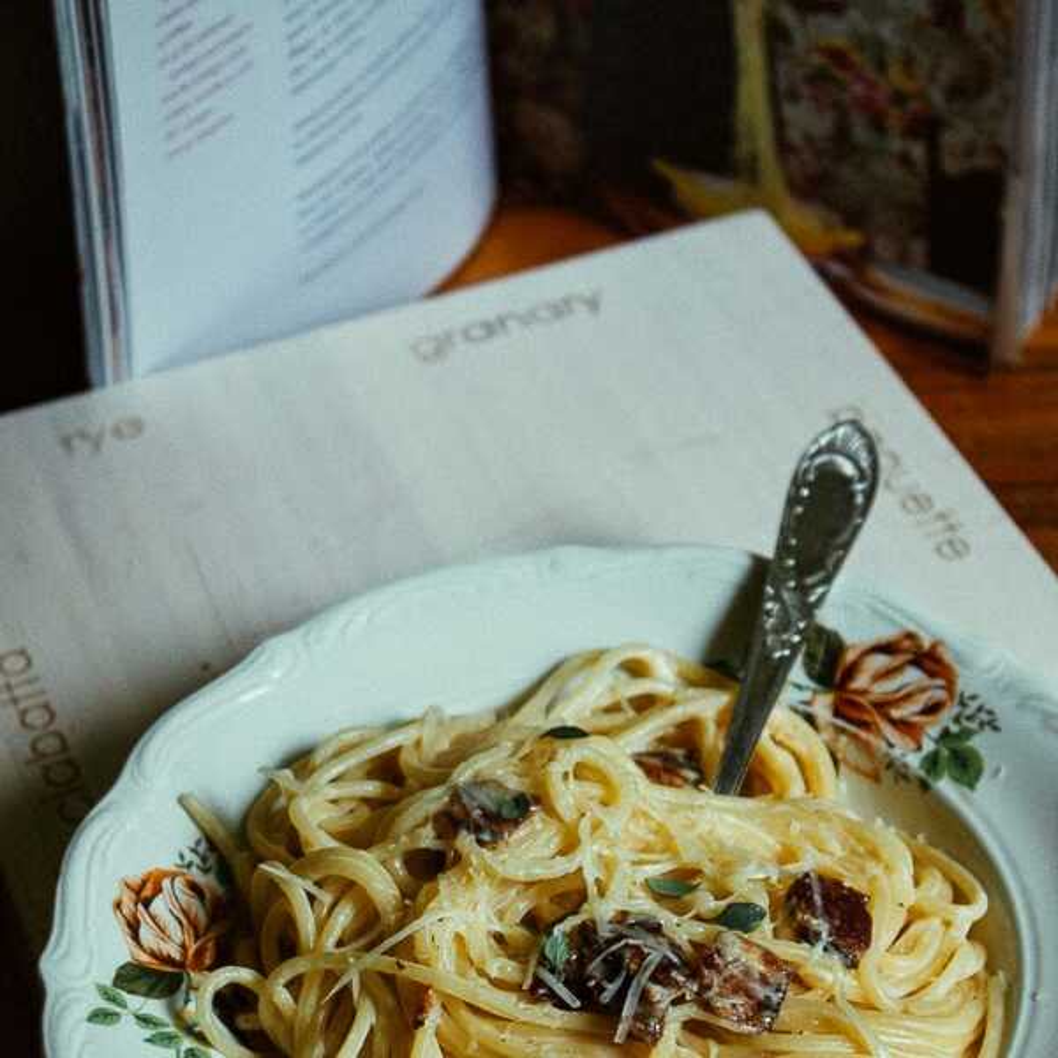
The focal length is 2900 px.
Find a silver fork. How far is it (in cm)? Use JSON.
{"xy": [801, 579], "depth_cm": 71.3}
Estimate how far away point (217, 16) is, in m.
0.814
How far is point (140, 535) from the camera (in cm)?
81.2
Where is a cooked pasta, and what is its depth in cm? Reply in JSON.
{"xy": [593, 893], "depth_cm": 65.5}
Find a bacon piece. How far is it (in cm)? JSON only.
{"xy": [621, 972], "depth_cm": 63.4}
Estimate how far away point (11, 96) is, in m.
0.847
